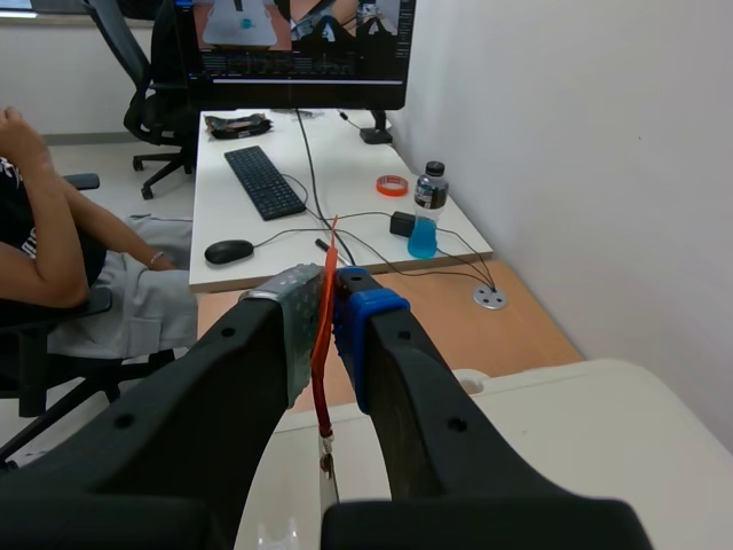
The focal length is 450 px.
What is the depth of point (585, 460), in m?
0.442
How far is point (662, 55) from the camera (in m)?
0.615
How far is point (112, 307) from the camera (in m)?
1.027
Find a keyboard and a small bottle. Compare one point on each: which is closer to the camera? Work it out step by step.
Keyboard: at (276, 201), depth ≈ 113.8 cm
Small bottle: at (431, 194), depth ≈ 92.3 cm
Compare the depths: 92.3 < 113.8
Closer: small bottle
